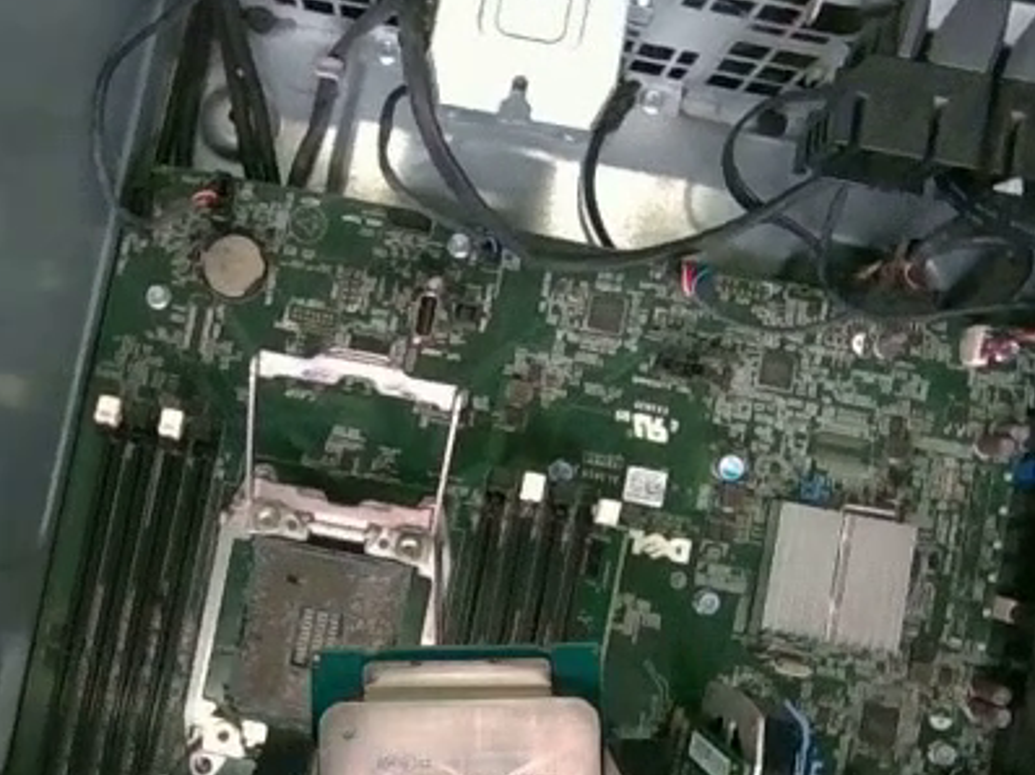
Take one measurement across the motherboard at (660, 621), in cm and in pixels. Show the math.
Real span ≈ 30.6 cm
Endpoints: (60, 510), (998, 684)
Apparent span = √((998 − 60)² + (684 − 510)²) = 954 px
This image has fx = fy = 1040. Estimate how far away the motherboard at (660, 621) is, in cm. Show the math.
Distance = focal length × real span / apparent span = 1040 × 30.6 / 954 = 33.4 cm
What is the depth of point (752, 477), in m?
0.33
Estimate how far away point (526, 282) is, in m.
0.34
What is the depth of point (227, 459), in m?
0.34
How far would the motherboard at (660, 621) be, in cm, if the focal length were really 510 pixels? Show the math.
Distance = focal length × real span / apparent span = 510 × 30.6 / 954 = 16.4 cm
